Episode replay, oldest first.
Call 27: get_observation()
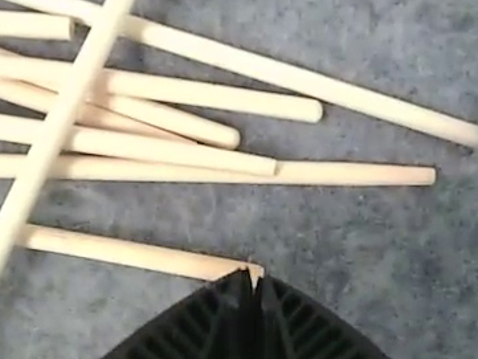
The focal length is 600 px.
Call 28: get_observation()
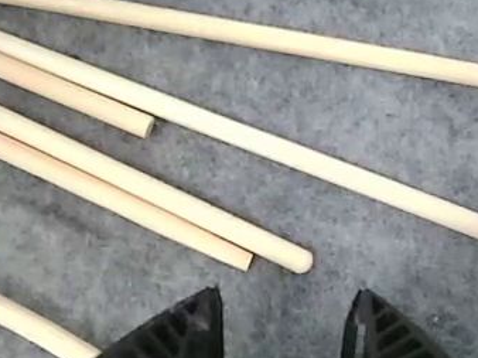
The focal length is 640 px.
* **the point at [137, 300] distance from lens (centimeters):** 14.9
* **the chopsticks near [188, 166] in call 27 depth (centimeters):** 14.6
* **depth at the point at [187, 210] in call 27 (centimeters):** 14.8
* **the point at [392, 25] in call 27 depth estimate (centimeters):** 15.1
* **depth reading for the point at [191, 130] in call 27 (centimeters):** 14.7
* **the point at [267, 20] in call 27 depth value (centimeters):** 15.3
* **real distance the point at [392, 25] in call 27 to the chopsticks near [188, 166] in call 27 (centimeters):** 6.3
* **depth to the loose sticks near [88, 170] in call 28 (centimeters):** 15.6
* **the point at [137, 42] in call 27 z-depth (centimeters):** 15.1
